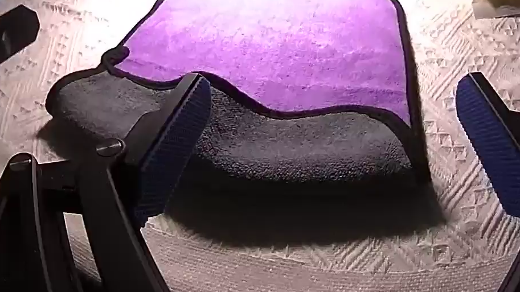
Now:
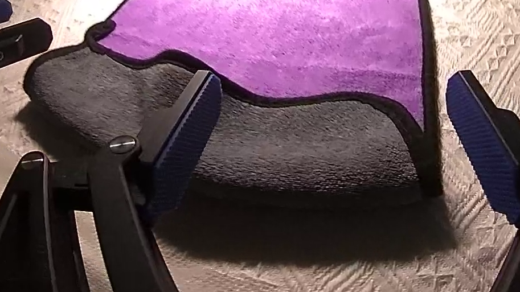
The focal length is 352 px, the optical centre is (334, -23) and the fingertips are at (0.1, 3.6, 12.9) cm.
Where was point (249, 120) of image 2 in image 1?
[267, 130]
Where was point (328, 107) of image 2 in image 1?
[332, 117]
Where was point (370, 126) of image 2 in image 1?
[368, 130]
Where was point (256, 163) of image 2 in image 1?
[280, 161]
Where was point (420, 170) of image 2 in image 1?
[413, 161]
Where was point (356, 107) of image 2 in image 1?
[355, 117]
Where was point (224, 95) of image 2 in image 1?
[245, 109]
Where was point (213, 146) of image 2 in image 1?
[241, 150]
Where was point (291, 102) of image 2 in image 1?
[300, 114]
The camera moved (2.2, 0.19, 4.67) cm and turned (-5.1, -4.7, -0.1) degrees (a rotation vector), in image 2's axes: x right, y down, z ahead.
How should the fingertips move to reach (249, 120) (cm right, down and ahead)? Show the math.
In image 1: (267, 130)
Lens distortion: large, but it has little effect on this depth
Corrected for the turn = (267, 130) rotated by (5.1, 4.7, 0.1) degrees = (298, 92)
Disparity in x = 298 - 249 = 49 px
Pixels from centre = 298 - 334 = -36 px
Depth = (focal length * move right - pixels from centre * move ahead) / disparity = (352 * 2.2 - (-36) * 4.67) / 49 = (774.4 - (-168.12)) / 49 = 942.52 / 49 = 19.2 cm
Right of the camera: about -5.0 cm
Down from the camera: about 8.5 cm
From the fingertips = (right, down, depth) - fingertips = (-5.0, 8.5, 19.2) - (0.1, 3.6, 12.9) = (-5.1, 4.9, 6.3) cm
If I closed now, would that point be between the fingertips? no
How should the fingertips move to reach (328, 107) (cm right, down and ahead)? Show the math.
In image 1: (332, 117)
Lens distortion: small
Corrected for the turn = (332, 117) rotated by (5.1, 4.7, 0.1) degrees = (360, 82)
Disparity in x = 360 - 328 = 32 px
Pixels from centre = 360 - 334 = 26 px
Depth = (focal length * move right - pixels from centre * move ahead) / disparity = (352 * 2.2 - 26 * 4.67) / 32 = (774.4 - 121.42) / 32 = 652.98 / 32 = 20.4 cm
Right of the camera: about -0.3 cm
Down from the camera: about 7.9 cm
From the fingertips = (right, down, depth) - fingertips = (-0.3, 7.9, 20.4) - (0.1, 3.6, 12.9) = (-0.4, 4.3, 7.5) cm
If I closed now, would that point be between the fingertips? no
